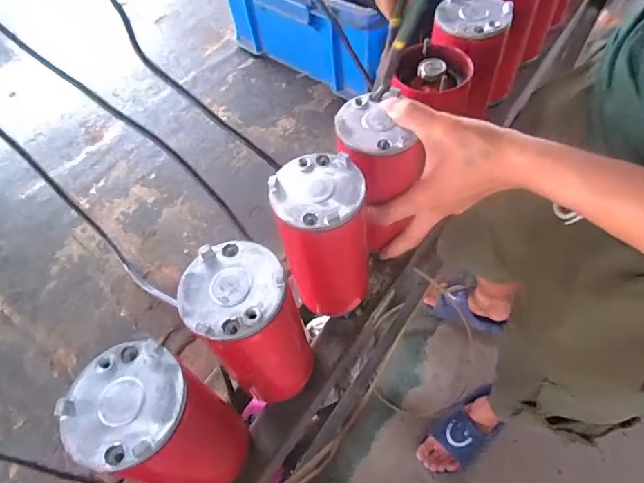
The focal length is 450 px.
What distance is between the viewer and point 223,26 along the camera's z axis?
2.615 ft

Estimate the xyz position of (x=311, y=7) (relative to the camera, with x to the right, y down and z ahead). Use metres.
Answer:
(-0.014, -0.303, 0.577)

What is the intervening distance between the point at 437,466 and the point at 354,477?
8.36 inches

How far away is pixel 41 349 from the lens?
48.1 centimetres

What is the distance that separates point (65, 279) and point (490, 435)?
1066 mm

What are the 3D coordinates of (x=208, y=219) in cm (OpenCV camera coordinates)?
(-14.1, -2.8, 55.6)

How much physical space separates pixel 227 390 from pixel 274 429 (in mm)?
62

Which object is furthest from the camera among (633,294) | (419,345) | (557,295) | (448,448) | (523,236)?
(419,345)

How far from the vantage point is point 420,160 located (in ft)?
1.361

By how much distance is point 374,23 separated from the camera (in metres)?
0.544

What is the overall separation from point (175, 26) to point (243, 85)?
0.732 ft

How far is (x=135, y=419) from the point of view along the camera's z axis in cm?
26.7

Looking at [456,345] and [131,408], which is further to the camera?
[456,345]

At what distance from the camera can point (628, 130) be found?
1.224 feet

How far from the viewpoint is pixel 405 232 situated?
0.454 m

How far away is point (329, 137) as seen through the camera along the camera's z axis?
635mm

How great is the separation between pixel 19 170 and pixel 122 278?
0.258 metres

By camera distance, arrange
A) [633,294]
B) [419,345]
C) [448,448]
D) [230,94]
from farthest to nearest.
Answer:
[419,345]
[448,448]
[230,94]
[633,294]

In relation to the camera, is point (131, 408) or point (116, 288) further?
point (116, 288)

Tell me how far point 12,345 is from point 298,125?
1.452 ft

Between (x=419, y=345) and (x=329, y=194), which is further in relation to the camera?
(x=419, y=345)

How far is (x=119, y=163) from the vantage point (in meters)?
0.622

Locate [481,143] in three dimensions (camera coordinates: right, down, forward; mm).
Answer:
(131, -80, 366)
